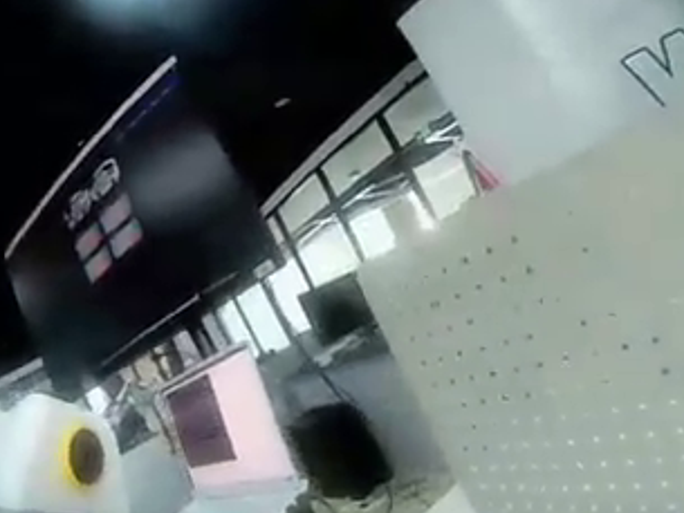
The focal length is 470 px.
(1) How far into the scene is the surface at (380, 384), counting from the camera?
Solution: 248.4cm
(2) Q: distance between the surface at (301, 408) and the surface at (380, 384)?
Solution: 77.4cm
(3) What's the range from the camera to the surface at (39, 301)?
Solution: 79.2cm
(4) how far away is the surface at (90, 464) from the camera in this shot
Solution: 15.5cm
(5) What's the distance to the surface at (478, 43) from the camera position?
Solution: 258.4cm
